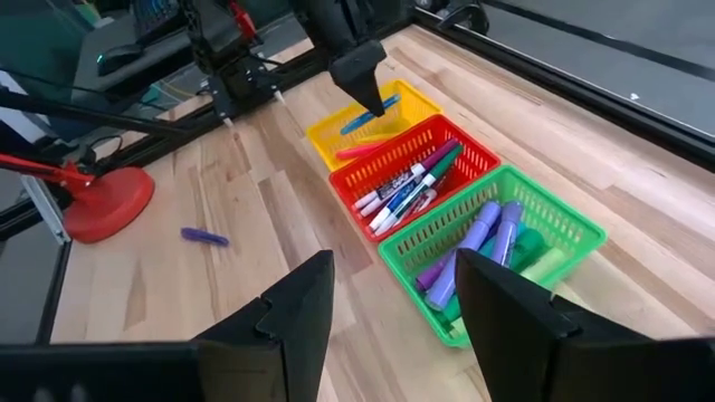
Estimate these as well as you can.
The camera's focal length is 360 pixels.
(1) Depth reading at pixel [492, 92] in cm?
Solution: Approx. 51.5 centimeters
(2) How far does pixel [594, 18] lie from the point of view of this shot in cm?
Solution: Approx. 209.4 centimeters
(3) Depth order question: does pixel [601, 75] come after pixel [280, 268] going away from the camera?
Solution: Yes
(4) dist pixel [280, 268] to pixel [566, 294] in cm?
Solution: Approx. 29.4 centimeters
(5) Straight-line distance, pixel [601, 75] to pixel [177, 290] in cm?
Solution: Approx. 205.1 centimeters
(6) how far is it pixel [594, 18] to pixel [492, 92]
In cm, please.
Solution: Approx. 216.6 centimeters
